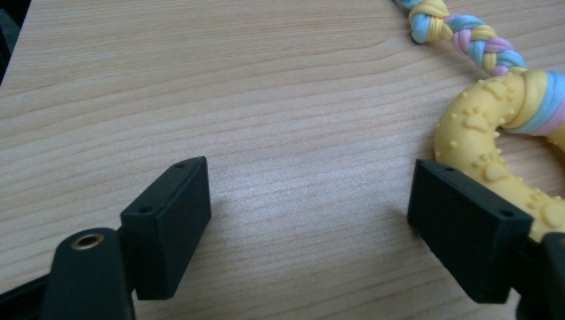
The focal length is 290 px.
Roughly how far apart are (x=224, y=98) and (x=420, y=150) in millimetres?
90

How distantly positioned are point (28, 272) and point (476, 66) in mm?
211

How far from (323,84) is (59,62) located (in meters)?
0.134

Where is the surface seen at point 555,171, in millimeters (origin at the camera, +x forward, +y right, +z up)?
(117, 112, -5)

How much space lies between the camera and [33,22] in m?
0.160

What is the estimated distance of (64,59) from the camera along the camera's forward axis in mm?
146

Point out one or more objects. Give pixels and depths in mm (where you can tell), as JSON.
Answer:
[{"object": "studded ring", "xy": [488, 142]}, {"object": "braid", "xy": [468, 32], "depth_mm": 132}]

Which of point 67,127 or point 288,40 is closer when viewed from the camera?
point 67,127

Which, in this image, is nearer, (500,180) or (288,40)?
(500,180)

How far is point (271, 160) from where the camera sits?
11.9 cm

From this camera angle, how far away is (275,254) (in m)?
0.102

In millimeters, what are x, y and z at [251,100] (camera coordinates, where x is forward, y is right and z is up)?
(134, -14, 27)

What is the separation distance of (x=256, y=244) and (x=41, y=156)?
0.098 meters

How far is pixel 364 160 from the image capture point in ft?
0.391

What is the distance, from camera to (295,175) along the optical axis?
11.6 cm

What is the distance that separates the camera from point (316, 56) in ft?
0.486

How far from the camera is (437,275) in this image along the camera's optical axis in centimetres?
9.9

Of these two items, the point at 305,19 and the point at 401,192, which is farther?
the point at 305,19
